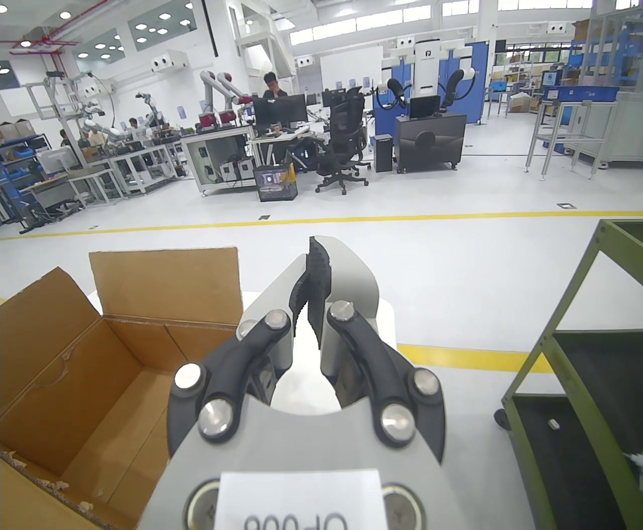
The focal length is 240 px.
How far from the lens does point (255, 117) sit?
10.399 feet

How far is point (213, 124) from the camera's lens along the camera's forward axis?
357.5cm

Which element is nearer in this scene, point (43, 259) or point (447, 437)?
point (447, 437)

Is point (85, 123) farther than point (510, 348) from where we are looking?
Yes

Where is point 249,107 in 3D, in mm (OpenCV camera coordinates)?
(-953, -2302, 3599)

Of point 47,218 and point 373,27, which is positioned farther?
point 373,27

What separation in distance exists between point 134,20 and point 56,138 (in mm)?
3357

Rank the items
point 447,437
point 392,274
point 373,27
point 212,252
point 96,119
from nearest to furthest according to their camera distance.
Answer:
point 212,252
point 447,437
point 392,274
point 96,119
point 373,27

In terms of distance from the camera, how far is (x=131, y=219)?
3.325m

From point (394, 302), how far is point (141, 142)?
5.528 metres

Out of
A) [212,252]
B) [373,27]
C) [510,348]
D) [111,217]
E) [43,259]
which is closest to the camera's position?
[212,252]

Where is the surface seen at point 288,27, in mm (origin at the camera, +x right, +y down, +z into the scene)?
(-574, -5735, 5615)

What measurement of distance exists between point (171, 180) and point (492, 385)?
6019 mm

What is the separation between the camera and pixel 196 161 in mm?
3567

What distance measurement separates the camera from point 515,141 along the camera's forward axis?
3.925 meters

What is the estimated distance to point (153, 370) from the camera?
1.621ft

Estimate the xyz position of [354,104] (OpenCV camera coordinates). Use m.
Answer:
(0.479, -1.712, 2.610)

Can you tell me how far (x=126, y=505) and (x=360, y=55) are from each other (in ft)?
23.384

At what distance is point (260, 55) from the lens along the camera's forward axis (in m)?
5.694

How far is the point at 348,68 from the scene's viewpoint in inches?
210.12

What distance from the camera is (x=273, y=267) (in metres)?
1.870

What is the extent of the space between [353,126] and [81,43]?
7.549 m

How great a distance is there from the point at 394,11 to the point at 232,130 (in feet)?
18.024
